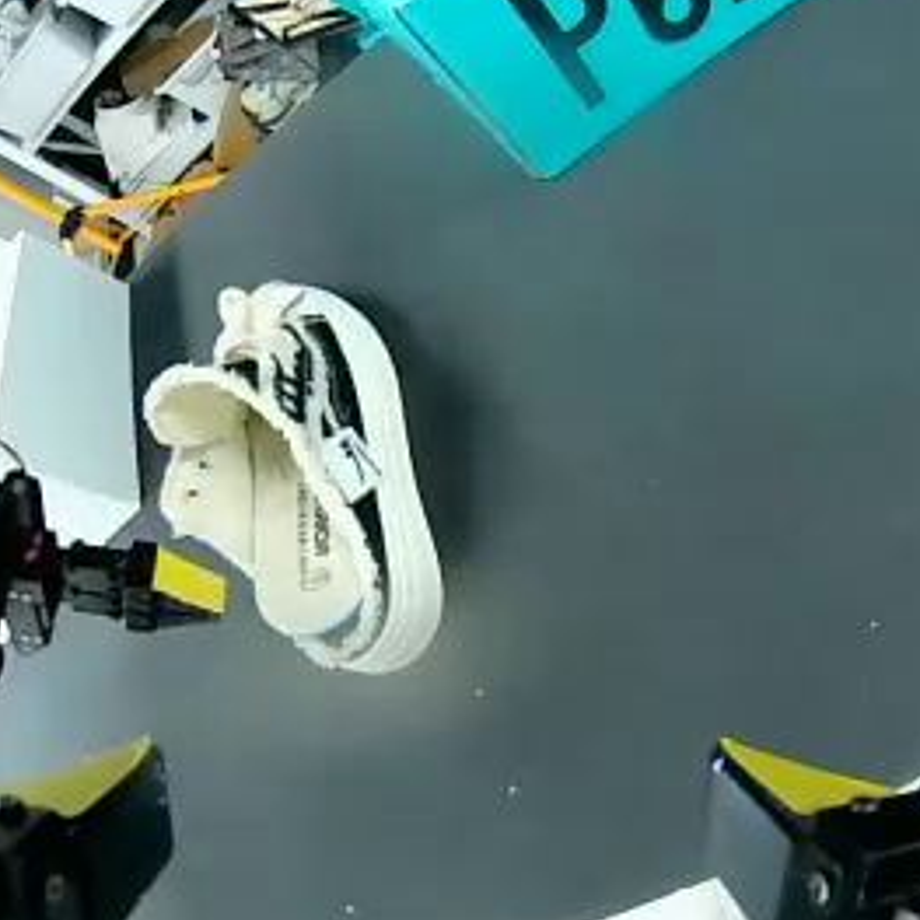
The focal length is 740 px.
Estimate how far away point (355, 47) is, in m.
1.577
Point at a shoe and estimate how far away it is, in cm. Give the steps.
Pixel: (299, 491)
Edges: (163, 513), (409, 458)
Span in the image = √((409 - 163)² + (513 - 458)²) = 252 px
Real span ≈ 13.5 cm
Depth = focal length × real span / span in the image = 740 × 13.5 / 252 = 39.6 cm
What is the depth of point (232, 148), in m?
2.060
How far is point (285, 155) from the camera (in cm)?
60.7
